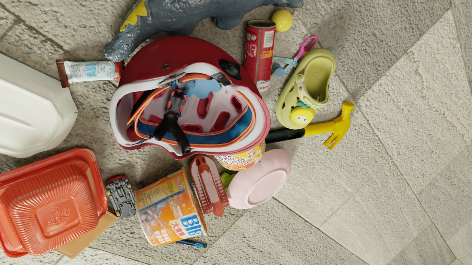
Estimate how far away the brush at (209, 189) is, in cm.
74.0
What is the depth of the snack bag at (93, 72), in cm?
54.6
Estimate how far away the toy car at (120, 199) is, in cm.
69.9
